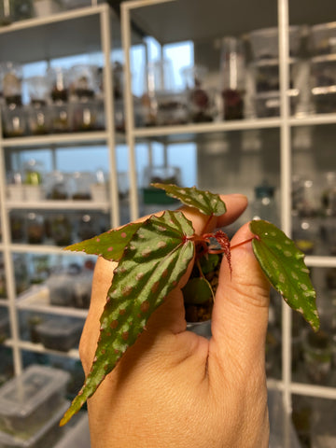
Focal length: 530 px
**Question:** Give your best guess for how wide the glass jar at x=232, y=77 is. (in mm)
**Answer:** It measures about 65 mm.

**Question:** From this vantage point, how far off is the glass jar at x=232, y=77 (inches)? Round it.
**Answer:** Its depth is about 55 in.

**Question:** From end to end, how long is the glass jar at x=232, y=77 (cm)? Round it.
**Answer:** Best guess, 22 cm.

